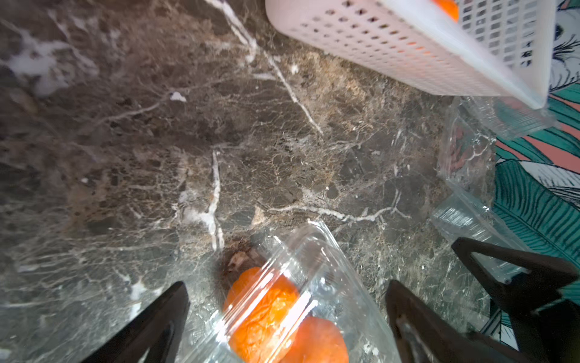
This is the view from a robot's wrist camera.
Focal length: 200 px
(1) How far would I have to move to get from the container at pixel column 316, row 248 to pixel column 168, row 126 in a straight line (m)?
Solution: Roughly 0.164 m
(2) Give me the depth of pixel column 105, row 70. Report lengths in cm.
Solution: Roughly 11.8 cm
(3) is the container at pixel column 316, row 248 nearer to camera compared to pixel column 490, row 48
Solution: Yes
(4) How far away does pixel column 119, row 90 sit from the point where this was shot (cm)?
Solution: Roughly 12.2 cm
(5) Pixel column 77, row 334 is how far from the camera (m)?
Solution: Roughly 0.118 m
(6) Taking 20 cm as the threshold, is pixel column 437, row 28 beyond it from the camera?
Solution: No
